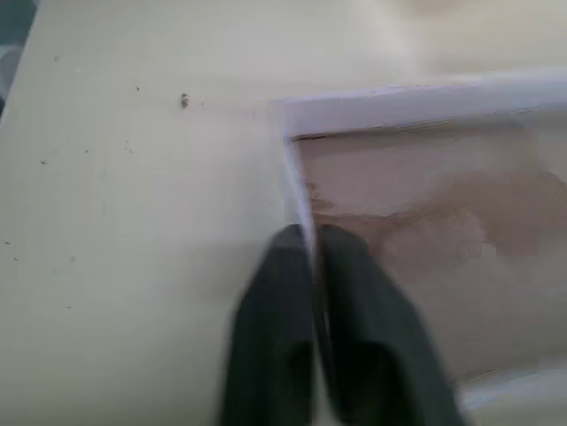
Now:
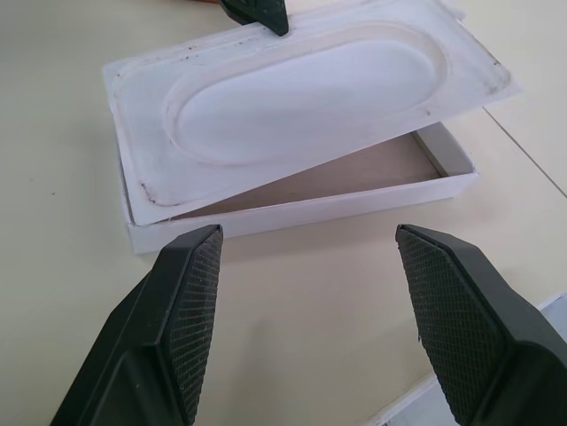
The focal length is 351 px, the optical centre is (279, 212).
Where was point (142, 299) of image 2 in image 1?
on the gripper
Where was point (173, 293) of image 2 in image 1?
on the gripper
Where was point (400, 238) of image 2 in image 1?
on the gripper
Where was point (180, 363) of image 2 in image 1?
on the gripper
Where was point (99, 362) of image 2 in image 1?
on the gripper
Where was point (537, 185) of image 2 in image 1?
out of view
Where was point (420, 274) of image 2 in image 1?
on the gripper
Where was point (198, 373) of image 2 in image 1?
on the gripper
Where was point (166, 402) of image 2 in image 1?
on the gripper
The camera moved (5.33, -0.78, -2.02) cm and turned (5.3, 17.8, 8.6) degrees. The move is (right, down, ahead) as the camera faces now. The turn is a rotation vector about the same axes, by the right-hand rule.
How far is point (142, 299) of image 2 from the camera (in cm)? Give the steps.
In image 1: it moves with the camera, so can't triangulate
Depth ≈ 6.4 cm
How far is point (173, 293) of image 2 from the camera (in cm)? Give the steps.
In image 1: it moves with the camera, so can't triangulate
Depth ≈ 6.5 cm
